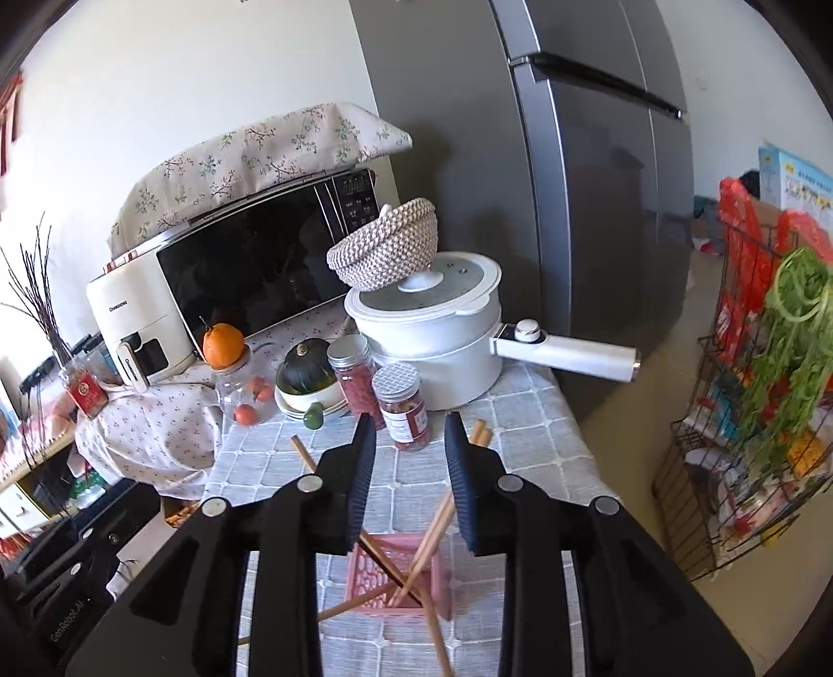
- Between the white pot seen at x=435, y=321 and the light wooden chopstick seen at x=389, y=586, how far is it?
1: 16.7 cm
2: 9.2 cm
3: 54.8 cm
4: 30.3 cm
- 4
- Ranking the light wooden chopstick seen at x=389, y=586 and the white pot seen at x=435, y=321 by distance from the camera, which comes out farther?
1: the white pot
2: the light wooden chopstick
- 1
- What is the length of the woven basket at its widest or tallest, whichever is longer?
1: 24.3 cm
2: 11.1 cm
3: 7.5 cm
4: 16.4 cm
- 4
